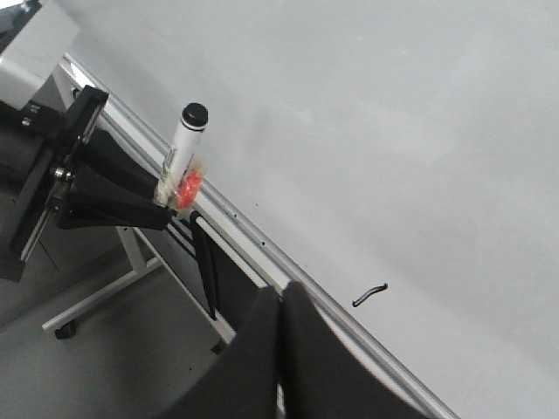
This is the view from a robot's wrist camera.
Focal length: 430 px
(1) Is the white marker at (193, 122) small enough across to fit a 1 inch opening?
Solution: yes
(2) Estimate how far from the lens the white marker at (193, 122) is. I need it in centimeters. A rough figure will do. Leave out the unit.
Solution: 25
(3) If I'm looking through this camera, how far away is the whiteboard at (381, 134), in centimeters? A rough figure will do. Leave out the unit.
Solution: 23
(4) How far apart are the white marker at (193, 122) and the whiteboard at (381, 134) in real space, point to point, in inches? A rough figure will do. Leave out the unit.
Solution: 4
